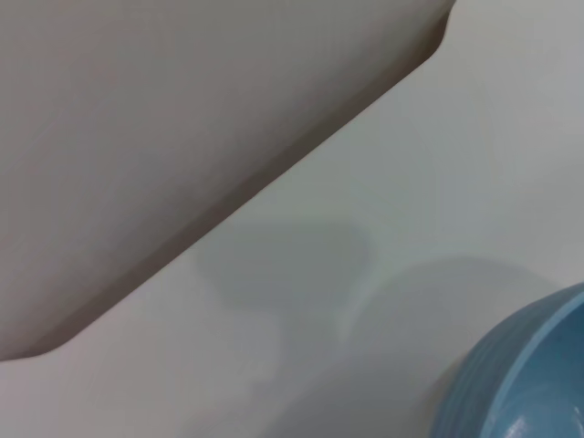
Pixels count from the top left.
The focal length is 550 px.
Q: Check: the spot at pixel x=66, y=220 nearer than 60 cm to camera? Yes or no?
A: Yes
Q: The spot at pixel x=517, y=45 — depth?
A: 0.381 m
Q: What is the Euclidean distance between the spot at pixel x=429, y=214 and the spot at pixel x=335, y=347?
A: 0.098 m
